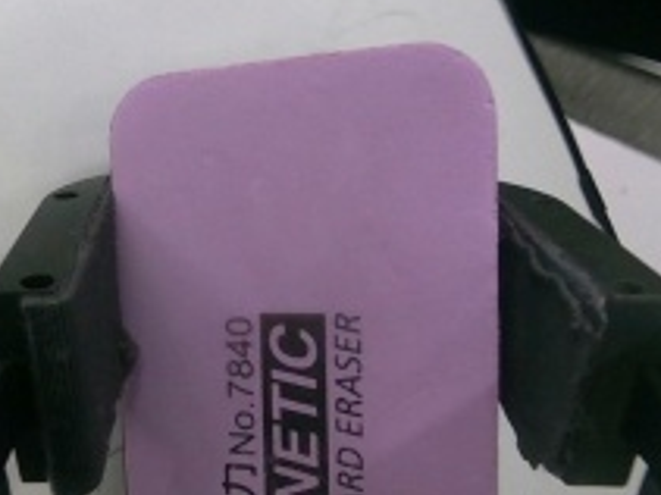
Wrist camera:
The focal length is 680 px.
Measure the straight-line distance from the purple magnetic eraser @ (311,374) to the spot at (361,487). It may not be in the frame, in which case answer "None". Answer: Around 18 millimeters
